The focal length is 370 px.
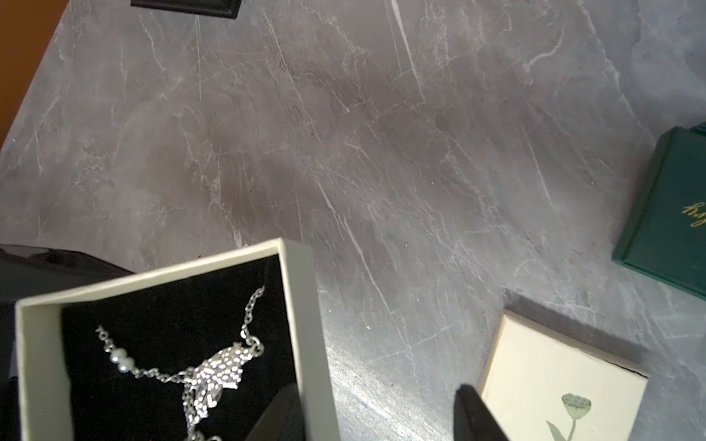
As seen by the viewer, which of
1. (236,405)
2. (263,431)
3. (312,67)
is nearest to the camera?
(263,431)

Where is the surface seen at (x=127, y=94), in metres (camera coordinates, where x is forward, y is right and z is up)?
(0.429, -0.256, 0.136)

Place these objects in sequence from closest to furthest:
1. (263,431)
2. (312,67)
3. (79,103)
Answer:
(263,431) < (312,67) < (79,103)

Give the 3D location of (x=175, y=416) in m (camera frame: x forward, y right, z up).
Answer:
(0.120, -0.054, -0.056)

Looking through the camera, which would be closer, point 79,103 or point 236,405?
point 236,405

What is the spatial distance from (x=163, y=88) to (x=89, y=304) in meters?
0.348

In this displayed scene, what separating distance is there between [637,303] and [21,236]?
25.10 inches

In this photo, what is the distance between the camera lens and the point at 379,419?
0.297m

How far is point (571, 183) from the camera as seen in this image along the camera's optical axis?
257mm

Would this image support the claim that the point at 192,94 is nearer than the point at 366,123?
No

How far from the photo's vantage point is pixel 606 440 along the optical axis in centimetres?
22.4

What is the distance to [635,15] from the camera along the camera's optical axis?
249 mm

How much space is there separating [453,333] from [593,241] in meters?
0.119

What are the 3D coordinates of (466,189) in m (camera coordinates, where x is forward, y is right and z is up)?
(0.284, 0.091, 0.024)

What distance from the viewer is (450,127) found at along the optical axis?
0.292 metres

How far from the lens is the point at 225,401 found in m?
0.118

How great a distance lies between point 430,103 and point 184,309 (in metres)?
0.245

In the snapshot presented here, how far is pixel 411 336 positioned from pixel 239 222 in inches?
7.42

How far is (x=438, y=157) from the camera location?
294mm

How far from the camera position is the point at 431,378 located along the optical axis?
0.935 ft

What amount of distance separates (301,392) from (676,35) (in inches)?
12.85

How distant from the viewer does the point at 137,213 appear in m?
0.407

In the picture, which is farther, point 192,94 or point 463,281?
point 192,94
